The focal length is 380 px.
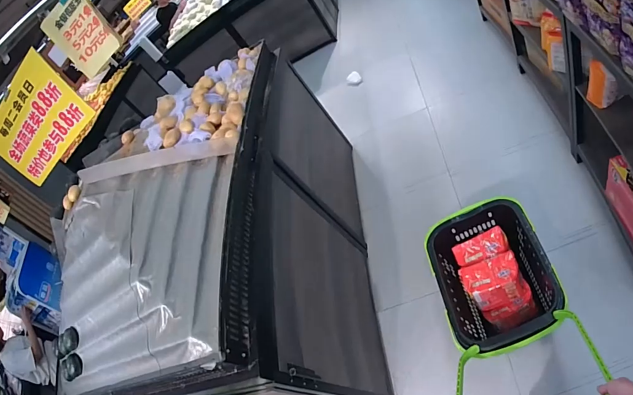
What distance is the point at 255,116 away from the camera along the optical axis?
1.567 m

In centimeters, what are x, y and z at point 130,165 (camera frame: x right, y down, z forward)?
(-84.6, -16.4, 152.8)

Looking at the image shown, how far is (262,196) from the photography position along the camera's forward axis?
135.0 centimetres

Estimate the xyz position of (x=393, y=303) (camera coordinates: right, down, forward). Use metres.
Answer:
(0.359, 0.510, 1.735)

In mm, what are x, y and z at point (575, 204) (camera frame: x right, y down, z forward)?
(1239, 5, 1514)

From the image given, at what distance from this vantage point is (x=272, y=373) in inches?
38.55

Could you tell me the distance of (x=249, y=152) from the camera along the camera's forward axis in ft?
4.606

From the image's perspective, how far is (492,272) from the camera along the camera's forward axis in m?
1.219

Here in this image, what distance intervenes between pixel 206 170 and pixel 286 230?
1.279 feet

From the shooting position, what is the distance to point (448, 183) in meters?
2.032

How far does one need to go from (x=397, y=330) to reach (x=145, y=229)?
4.016ft

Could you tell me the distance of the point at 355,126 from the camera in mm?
3071

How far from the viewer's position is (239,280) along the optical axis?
1.065 m

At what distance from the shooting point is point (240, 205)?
4.007 feet
